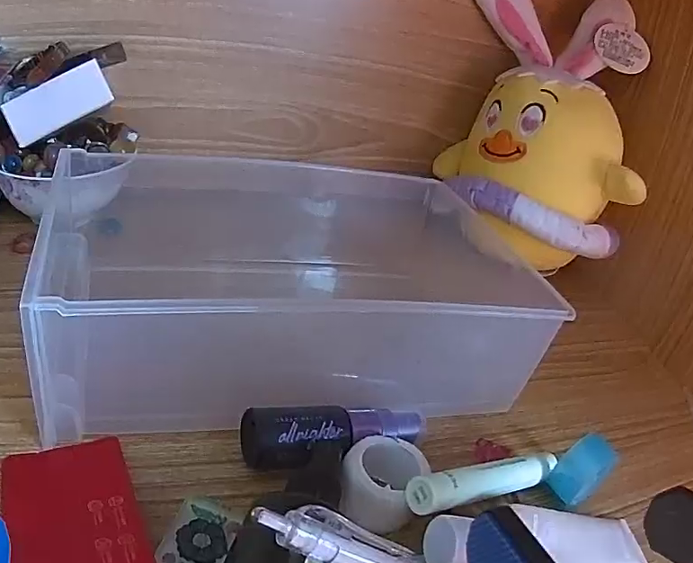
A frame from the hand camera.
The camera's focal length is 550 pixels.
Can you tell how far the pale green tube at column 483, row 485 is from the camera (centimeters)? No need to be exact. 22 cm
Which of these is closer to the viewer: the yellow plush chick at column 544, row 160 or the black-and-purple spray bottle at column 310, row 433? The black-and-purple spray bottle
For the log: distance between the yellow plush chick at column 544, row 160 and the black-and-purple spray bottle at column 310, row 433 (centimeters)? No need to be exact. 30 cm
Seen from the camera, which is farther off, pixel column 231, row 450 or the pen at column 355, row 552? Pixel column 231, row 450
I'd like the distance from the camera to pixel column 420, row 474. In centimeters, please. No need to be exact. 22 cm
what is distance of pixel column 590, row 236 to the camera
In centimeters, please. No need to be exact. 40 cm
